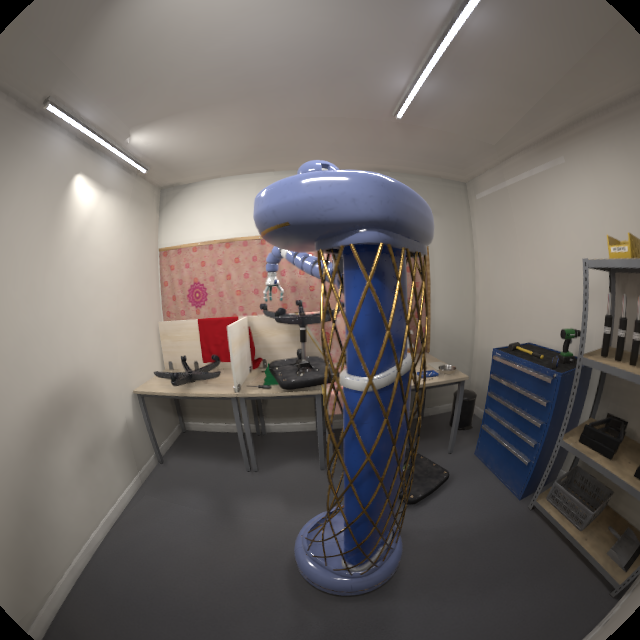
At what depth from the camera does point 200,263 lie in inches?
87.82

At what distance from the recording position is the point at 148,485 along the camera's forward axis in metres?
1.469

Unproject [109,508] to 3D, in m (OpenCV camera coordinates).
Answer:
(-1.448, 1.297, 1.008)

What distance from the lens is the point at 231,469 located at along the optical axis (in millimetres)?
1846

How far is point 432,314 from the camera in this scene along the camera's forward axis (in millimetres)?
2447

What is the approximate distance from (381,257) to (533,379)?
1404 mm

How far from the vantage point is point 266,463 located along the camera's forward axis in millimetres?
1958

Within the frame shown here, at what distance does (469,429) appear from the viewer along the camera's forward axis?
7.099ft

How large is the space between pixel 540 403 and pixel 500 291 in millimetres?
1283

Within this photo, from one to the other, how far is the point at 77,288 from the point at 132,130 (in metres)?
1.084

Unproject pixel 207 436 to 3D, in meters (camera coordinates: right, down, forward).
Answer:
(-1.176, 1.218, 2.340)

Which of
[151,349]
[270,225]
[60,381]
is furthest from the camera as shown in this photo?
[151,349]

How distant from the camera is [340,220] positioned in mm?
524

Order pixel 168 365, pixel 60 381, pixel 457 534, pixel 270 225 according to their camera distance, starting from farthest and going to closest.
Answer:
pixel 168 365 → pixel 457 534 → pixel 60 381 → pixel 270 225

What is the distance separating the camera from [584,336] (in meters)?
0.824

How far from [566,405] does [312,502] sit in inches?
71.13

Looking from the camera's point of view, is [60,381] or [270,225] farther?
[60,381]

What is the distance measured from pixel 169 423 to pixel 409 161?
3.441 m

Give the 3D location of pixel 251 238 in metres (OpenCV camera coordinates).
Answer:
(-0.624, -0.743, 2.223)

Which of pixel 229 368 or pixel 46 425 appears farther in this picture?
pixel 229 368

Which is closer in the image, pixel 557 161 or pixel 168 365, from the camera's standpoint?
pixel 557 161

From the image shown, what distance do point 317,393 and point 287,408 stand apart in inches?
34.82

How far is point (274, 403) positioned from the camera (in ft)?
8.065
